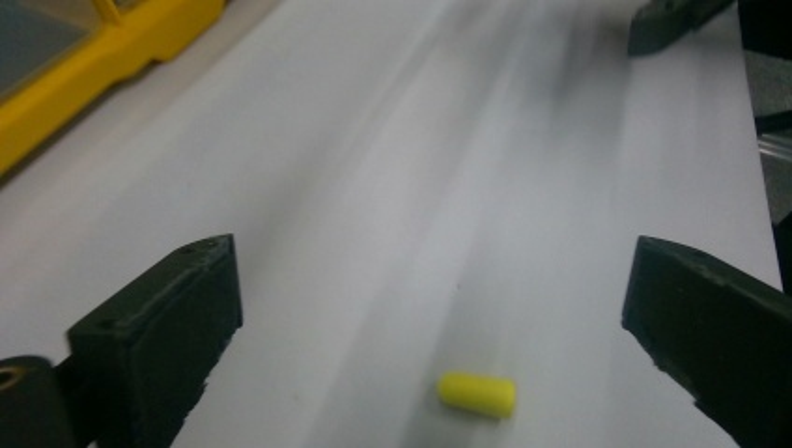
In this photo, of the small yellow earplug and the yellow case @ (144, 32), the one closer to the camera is the small yellow earplug.
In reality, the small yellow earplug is 1.2 centimeters wide.
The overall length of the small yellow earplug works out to 2.5 centimeters.
